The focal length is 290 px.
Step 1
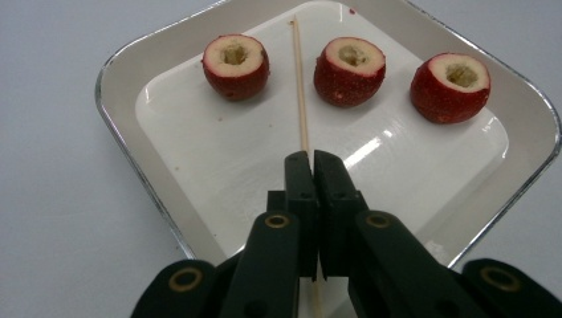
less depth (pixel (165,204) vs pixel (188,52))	pixel (165,204)
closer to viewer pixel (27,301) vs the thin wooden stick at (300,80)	pixel (27,301)
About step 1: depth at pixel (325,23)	16.2cm
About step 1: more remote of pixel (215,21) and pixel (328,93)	pixel (215,21)
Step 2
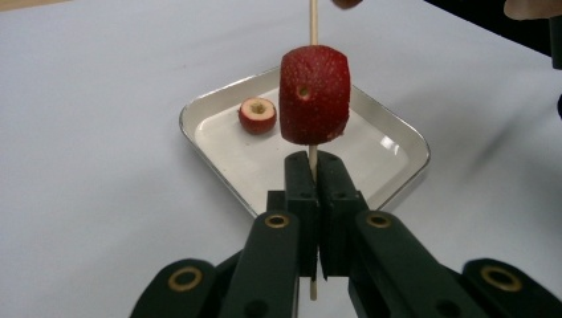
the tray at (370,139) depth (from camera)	24.1cm
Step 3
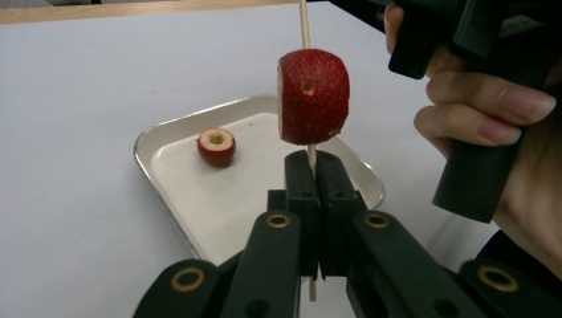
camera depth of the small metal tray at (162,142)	22.8cm
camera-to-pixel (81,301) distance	14.9cm
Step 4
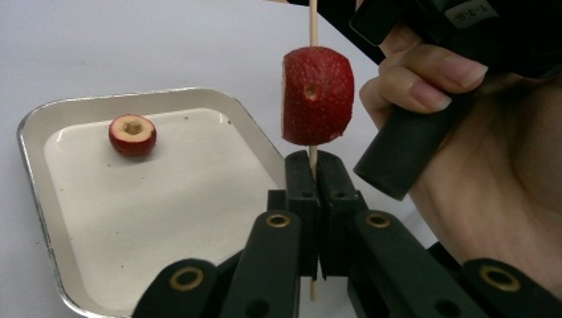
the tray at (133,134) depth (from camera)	20.0cm
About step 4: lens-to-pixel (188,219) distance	18.3cm
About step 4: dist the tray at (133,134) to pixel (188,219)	7.3cm
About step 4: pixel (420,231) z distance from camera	25.6cm
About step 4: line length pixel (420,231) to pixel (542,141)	17.6cm
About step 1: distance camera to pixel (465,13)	17.3cm
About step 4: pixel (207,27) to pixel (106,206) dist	27.7cm
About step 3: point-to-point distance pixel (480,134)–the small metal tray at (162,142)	20.8cm
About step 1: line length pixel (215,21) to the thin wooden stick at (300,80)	5.3cm
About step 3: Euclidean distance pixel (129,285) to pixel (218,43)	30.9cm
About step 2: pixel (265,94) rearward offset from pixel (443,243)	6.9cm
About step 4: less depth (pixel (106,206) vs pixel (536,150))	pixel (536,150)
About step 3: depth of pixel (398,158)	28.1cm
